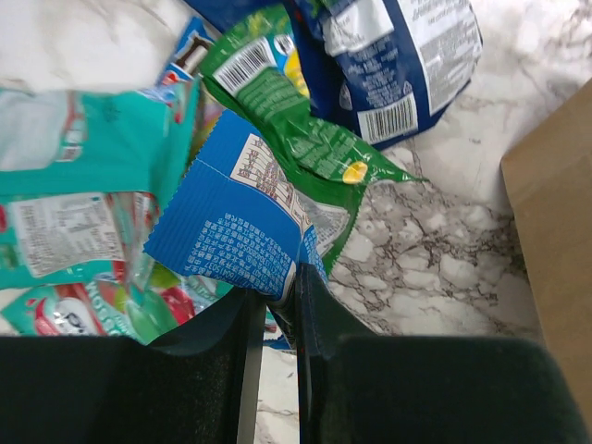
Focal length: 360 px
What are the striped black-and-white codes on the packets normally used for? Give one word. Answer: Scanning
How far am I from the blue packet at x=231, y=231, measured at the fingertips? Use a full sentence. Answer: From the end effector fingertips to the blue packet at x=231, y=231 it is 46 millimeters.
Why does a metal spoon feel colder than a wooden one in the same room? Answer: Metal conducts heat away from your hand faster than wood does.
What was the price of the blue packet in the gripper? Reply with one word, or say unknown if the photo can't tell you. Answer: Unknown
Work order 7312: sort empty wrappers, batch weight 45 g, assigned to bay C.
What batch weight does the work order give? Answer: The work order gives a batch weight of 45 g.
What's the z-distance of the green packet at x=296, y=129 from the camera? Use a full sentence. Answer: From where the picture was taken, the green packet at x=296, y=129 is about 195 millimeters away.
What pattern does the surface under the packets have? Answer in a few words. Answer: Grey and white marble-like veining
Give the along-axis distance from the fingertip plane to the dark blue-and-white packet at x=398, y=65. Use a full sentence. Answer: For the fingertips to be even with the dark blue-and-white packet at x=398, y=65, the arm must advance 139 millimeters.
